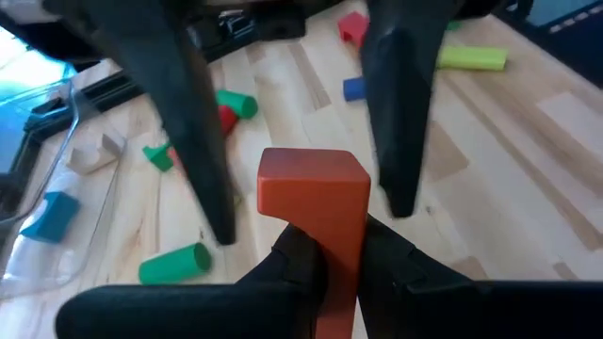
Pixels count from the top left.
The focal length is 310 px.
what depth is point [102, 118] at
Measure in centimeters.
52.0 cm
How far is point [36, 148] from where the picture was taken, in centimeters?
52.2 cm
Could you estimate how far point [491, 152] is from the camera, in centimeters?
28.4 cm
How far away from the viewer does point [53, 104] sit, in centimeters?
54.1 cm
